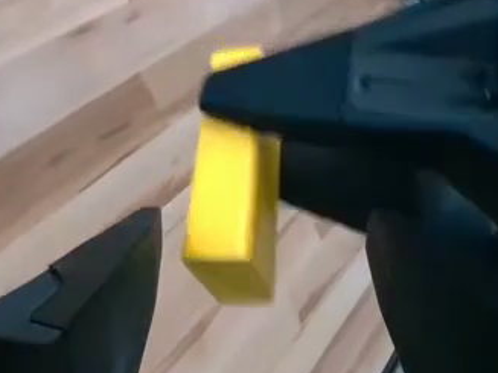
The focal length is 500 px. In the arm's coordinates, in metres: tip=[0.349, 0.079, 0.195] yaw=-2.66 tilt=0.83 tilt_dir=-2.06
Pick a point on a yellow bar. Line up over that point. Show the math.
Yellow bar: at (233, 212)
Where the gripper would land: (261, 232)
Error right in the picture: about -0.008 m
Error up in the picture: about 0.004 m
Picture right, in the arm's axes = (cos(yaw), sin(yaw)) = (cos(-2.66), sin(-2.66)) = (-0.886, -0.463)
Picture up, in the arm's axes = (-sin(yaw), cos(yaw)) = (0.463, -0.886)
Move = error right * picture right + error up * picture up = -0.008 * (-0.886, -0.463) + 0.004 * (0.463, -0.886) = (0.009, 0.000) m
Target = tip + move = (0.349, 0.079) + (0.009, 0.000) = (0.358, 0.079) m
Length of the move = sqrt(0.009^2 + 0.000^2) = 0.009 m
Lined up before the move (within 0.02 m)? 0.009 < 0.02, so yes
